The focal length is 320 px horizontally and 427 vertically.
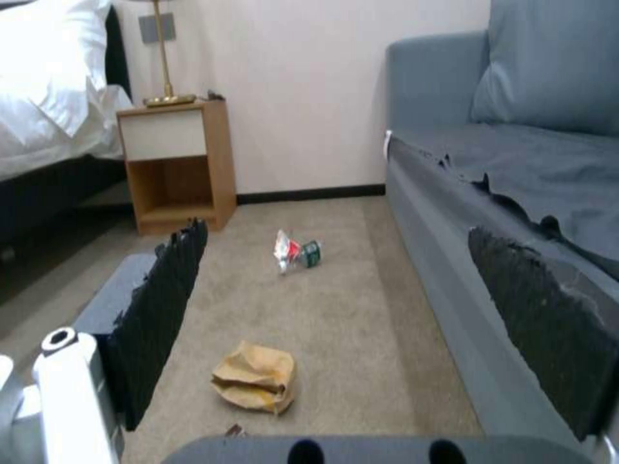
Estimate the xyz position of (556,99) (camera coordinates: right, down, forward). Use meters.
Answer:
(0.791, -0.327, 1.001)

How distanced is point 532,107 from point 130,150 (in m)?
1.606

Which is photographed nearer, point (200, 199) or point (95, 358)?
point (95, 358)

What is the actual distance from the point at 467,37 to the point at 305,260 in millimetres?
1037

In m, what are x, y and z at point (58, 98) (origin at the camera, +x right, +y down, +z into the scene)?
(-0.871, -0.354, 1.077)

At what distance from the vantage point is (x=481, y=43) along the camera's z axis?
135.7 centimetres

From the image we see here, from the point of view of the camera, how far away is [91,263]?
1.295 metres

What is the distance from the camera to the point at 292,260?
1.147 meters

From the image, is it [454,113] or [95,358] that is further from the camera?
[454,113]

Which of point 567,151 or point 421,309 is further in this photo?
point 421,309

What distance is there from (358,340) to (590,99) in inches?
34.19

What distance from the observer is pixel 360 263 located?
1146 millimetres

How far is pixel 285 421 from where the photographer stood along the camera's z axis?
0.636 m

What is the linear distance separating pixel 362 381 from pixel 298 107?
1.219 m

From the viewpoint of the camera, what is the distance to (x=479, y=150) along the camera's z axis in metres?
0.799

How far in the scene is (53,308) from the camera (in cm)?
103.2

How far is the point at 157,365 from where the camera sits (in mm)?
80

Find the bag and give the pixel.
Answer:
[255,384]
